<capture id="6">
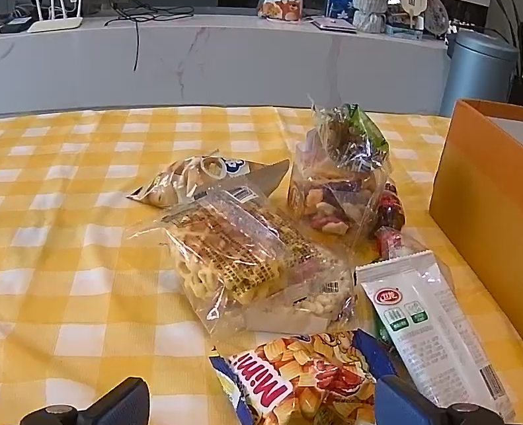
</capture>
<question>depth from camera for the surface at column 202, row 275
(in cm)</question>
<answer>28.1 cm</answer>
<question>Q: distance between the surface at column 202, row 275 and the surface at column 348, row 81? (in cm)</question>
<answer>160.6 cm</answer>
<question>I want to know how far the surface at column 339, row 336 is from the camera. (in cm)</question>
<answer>26.6 cm</answer>
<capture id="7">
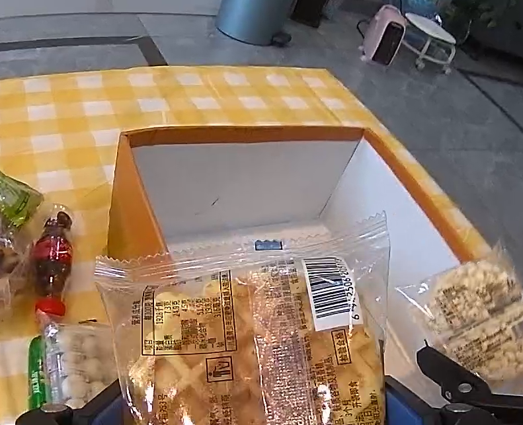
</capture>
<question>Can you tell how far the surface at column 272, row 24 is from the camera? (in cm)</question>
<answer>165.3 cm</answer>
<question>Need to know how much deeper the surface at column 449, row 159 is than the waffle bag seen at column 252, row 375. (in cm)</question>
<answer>138.3 cm</answer>
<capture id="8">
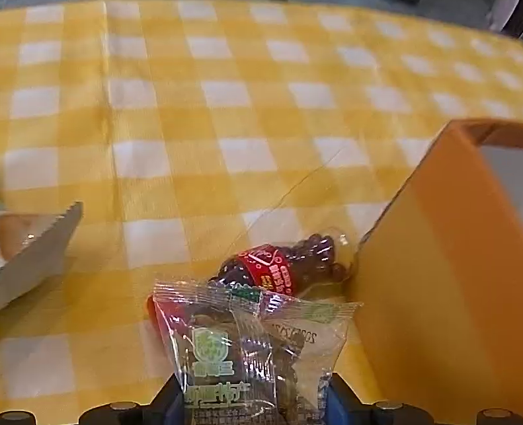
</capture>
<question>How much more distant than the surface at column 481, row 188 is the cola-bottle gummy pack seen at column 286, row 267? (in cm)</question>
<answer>5.9 cm</answer>
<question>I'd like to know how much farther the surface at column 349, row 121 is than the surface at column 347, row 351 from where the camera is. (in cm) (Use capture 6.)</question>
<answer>9.4 cm</answer>
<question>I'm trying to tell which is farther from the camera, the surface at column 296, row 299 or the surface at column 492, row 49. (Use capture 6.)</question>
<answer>the surface at column 492, row 49</answer>
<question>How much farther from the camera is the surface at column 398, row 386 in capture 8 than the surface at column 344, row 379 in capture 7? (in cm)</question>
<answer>8.0 cm</answer>
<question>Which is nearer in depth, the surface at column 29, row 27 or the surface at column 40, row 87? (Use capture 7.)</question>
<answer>the surface at column 40, row 87</answer>
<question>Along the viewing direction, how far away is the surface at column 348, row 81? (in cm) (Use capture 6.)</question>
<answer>175.9 cm</answer>
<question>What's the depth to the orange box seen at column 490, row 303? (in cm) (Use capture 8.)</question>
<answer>14.9 cm</answer>
